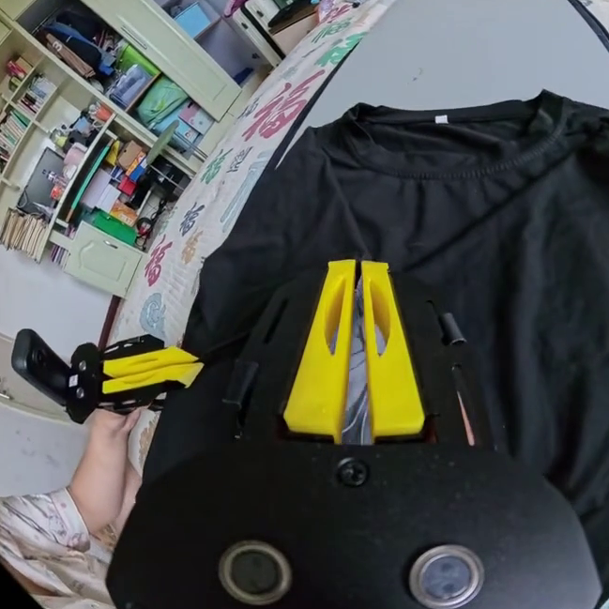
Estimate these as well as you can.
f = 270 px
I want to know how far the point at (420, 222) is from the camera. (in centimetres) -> 24.9 cm
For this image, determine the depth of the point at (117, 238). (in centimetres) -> 254.7 cm
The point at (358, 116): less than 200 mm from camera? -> no
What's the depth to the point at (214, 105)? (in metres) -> 2.480 m
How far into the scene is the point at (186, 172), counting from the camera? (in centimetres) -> 264.4 cm
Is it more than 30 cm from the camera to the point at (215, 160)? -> yes
